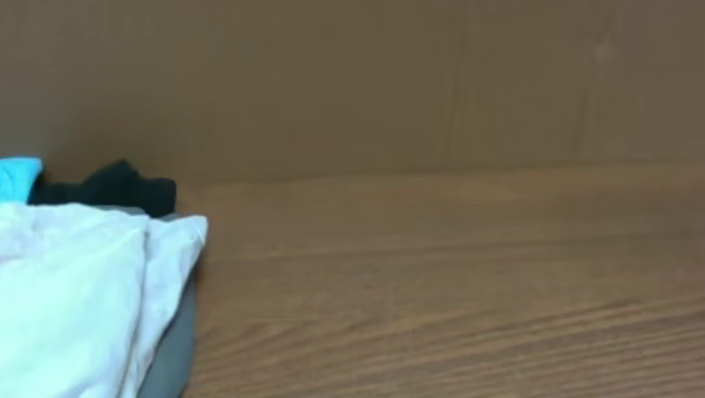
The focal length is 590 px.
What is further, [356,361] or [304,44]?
[304,44]

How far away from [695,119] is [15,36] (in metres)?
0.699

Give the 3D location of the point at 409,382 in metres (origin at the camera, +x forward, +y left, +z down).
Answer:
(0.349, -0.034, 0.111)

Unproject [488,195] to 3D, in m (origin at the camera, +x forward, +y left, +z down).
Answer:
(0.599, -0.133, -0.002)

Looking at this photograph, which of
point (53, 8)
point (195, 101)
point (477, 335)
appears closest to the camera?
point (477, 335)

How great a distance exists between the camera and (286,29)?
552 mm

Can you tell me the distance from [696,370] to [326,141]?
37.7 centimetres

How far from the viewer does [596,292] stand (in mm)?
447

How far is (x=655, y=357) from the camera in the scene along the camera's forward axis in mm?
382

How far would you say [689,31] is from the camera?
63.1 cm

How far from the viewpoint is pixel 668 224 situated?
55.3 centimetres

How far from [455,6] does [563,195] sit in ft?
0.696

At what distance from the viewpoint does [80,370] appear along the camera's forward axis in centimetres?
25.5

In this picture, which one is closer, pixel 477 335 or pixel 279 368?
pixel 279 368

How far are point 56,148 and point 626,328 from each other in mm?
524

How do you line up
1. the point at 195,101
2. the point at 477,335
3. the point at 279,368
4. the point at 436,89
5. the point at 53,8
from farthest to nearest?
the point at 436,89 > the point at 195,101 > the point at 53,8 > the point at 477,335 > the point at 279,368

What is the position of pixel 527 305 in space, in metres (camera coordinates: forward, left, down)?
(0.428, -0.125, 0.077)

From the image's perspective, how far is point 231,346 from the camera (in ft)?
1.220

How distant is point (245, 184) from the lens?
0.606 m

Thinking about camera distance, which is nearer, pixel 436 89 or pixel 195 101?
pixel 195 101

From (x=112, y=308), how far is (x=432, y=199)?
1.155 feet

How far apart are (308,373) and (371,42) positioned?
340mm

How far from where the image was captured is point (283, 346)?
0.375m
